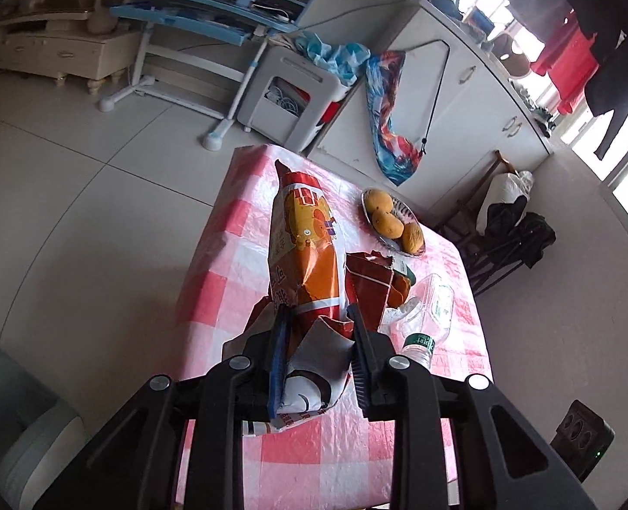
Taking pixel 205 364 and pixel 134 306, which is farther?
pixel 134 306

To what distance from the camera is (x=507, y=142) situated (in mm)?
1094

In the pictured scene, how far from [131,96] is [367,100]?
1147 millimetres

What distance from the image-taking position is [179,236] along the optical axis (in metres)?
0.719

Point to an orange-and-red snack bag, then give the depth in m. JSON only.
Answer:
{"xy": [304, 258], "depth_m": 0.109}

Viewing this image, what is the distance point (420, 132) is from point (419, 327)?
1.135 metres

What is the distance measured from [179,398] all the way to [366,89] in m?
1.212

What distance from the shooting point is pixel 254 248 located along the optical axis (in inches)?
11.35

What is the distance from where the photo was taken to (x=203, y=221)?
793 millimetres

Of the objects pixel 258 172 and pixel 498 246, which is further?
pixel 498 246

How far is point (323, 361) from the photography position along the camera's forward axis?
0.096 metres

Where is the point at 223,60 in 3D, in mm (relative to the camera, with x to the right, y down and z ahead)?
(-448, -945, 1001)

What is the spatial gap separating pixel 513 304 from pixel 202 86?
6.650 ft

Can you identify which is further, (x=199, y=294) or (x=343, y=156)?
(x=343, y=156)

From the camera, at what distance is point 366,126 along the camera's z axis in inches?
43.86

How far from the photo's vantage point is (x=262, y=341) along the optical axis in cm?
9.0

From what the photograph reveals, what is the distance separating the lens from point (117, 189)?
0.668m

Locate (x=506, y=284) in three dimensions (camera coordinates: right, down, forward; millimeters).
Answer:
(1059, 172, 1194)
